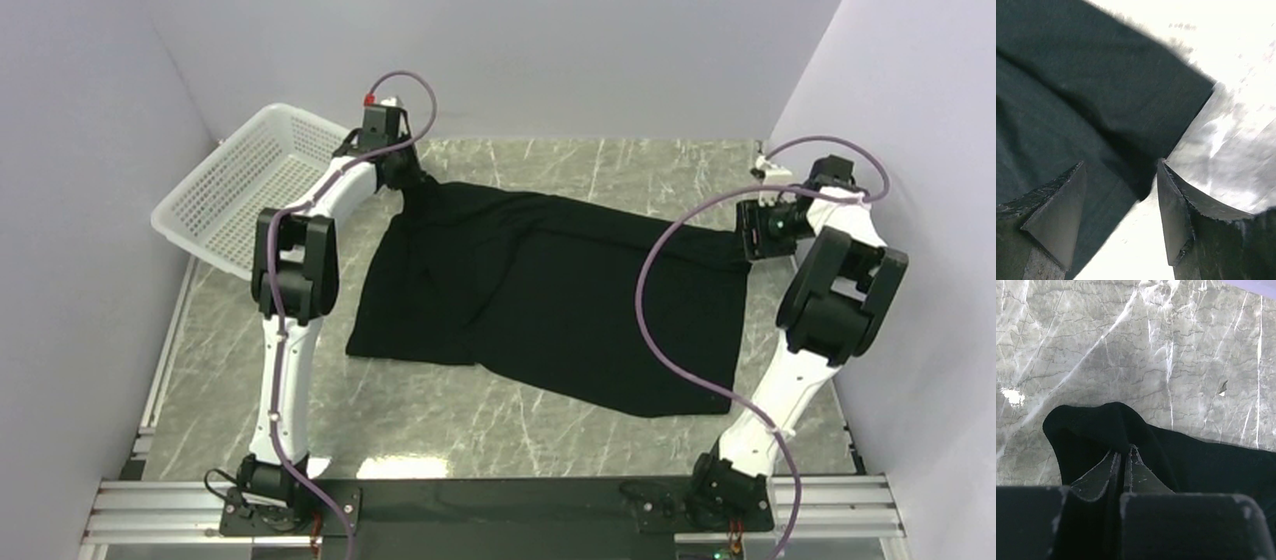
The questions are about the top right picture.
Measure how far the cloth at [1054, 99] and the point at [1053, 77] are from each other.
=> 0.6 inches
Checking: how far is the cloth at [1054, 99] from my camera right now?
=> 6.2 inches
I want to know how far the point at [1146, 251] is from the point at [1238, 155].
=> 4.7 inches
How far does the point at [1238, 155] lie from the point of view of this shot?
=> 6.4 inches
